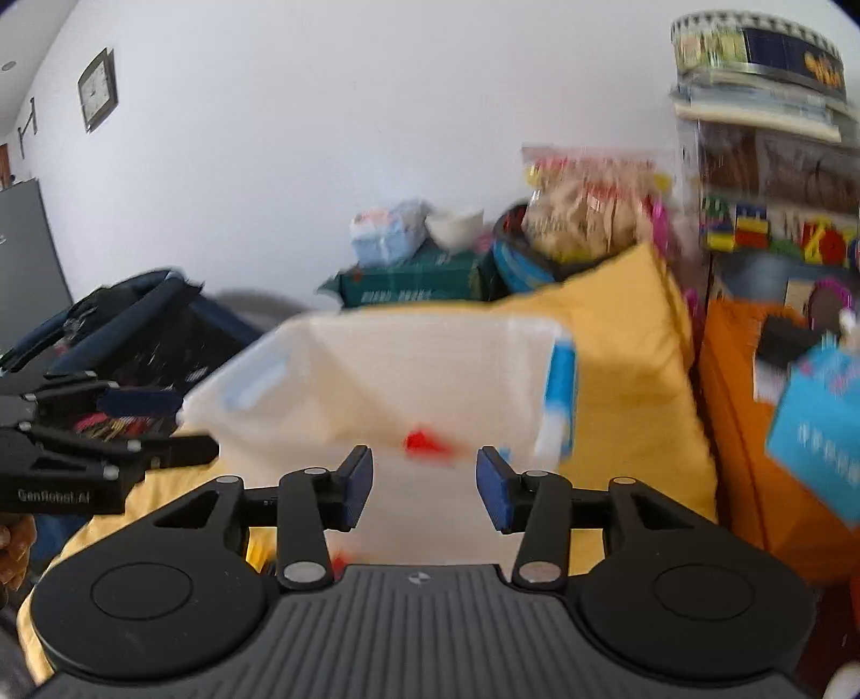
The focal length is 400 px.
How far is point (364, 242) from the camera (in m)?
0.680
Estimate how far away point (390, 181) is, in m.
0.769
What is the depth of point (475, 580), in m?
0.053
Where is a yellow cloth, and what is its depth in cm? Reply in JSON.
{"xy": [622, 312], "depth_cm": 43.7}
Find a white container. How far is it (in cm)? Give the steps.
Pixel: (455, 232)
Opposite edges: (429, 232), (481, 231)
Apparent size = √((481 − 429)² + (232 − 231)²) = 52 px
True size ≈ 9.1 cm
Distance from the camera = focal length × true size / apparent size = 400 × 9.1 / 52 = 70.0 cm
